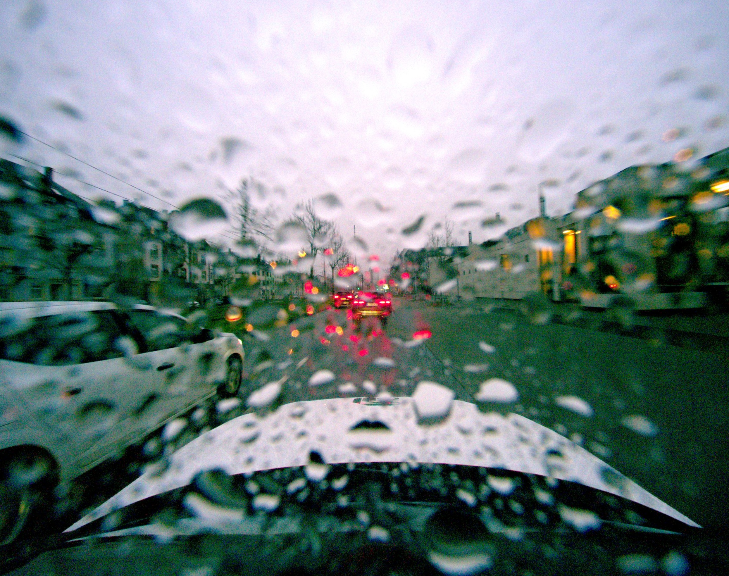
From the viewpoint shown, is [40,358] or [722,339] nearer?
[40,358]

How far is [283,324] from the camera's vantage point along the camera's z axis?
43.8 ft

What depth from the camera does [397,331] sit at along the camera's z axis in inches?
486

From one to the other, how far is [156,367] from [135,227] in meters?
58.1

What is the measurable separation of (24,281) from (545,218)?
25.9 metres

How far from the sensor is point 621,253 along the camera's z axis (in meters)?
10.9

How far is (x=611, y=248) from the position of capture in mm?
11545

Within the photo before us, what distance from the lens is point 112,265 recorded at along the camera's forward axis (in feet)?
136

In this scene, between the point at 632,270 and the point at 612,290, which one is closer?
the point at 632,270

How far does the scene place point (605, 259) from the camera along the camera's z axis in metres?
11.5

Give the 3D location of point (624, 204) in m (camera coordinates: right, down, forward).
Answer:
(10.17, -3.23, 10.84)

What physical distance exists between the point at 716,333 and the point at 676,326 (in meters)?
1.16

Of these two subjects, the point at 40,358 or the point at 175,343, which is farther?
the point at 175,343

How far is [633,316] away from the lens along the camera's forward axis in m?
9.79

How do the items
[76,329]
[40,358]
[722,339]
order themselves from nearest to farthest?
[40,358] → [76,329] → [722,339]

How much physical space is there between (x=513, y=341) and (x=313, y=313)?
1500cm

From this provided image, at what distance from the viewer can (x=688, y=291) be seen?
1027 centimetres

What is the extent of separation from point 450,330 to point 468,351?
3.30m

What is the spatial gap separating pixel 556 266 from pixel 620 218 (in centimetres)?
847

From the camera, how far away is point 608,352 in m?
5.46

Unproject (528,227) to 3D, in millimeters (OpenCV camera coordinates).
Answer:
(13848, -5032, 23600)

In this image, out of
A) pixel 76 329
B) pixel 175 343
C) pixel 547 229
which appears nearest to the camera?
pixel 76 329

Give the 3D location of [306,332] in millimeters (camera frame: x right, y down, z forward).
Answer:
(-2226, 1680, 11019)
